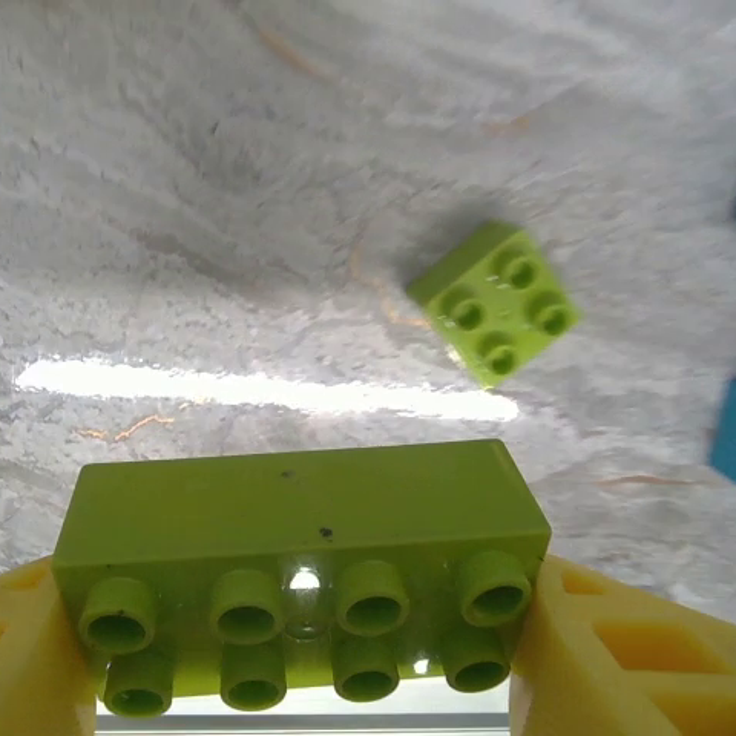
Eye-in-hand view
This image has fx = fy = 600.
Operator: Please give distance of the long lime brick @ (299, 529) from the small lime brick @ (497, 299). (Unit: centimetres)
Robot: 9.8 centimetres
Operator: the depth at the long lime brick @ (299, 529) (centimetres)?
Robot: 7.9 centimetres
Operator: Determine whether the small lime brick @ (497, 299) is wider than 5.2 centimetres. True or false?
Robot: false
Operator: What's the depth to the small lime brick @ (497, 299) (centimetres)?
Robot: 15.3 centimetres
